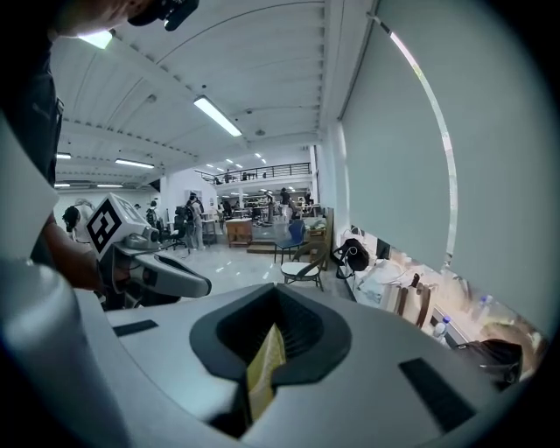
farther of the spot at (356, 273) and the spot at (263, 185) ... The spot at (263, 185)
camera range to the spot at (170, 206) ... 13.4 ft
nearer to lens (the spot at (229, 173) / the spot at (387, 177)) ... The spot at (387, 177)
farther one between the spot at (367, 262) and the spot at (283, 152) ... The spot at (283, 152)
